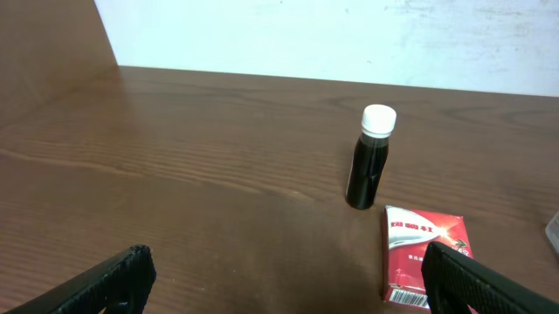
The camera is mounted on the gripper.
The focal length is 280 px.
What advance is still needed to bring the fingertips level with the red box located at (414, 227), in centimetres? 13.3
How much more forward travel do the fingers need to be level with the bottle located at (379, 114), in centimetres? 17.3
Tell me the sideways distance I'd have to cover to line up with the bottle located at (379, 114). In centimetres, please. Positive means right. 8.8
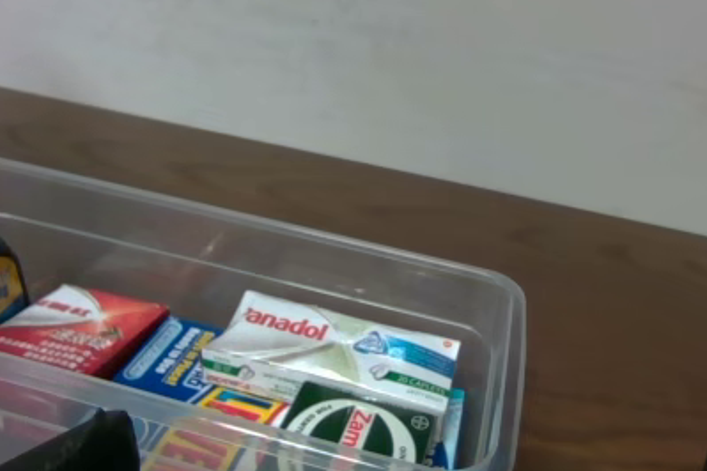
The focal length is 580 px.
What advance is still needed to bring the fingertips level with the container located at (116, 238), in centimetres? 22.4
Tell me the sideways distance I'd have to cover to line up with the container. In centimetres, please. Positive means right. -17.3
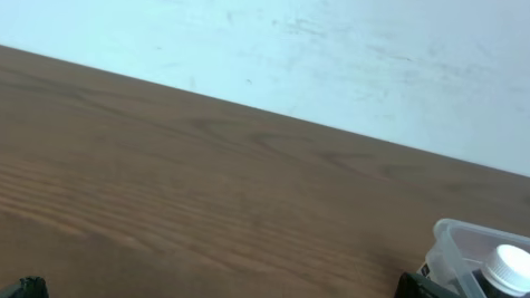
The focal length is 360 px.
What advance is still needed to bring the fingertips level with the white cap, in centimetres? 11.2
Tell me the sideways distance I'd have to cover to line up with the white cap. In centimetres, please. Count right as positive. 20.0
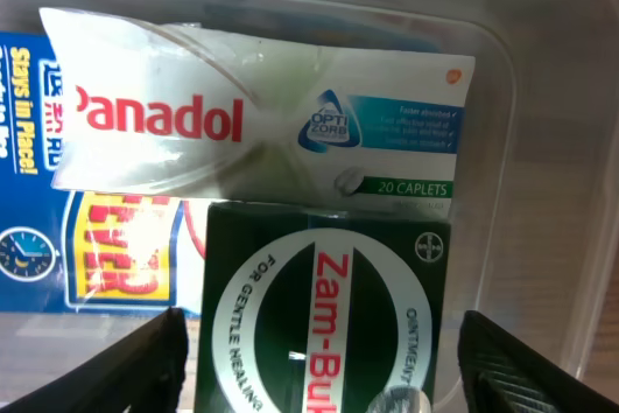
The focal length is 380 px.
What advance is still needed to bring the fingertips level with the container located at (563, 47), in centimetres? 11.1
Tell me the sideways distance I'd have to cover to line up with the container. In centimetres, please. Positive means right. 10.8
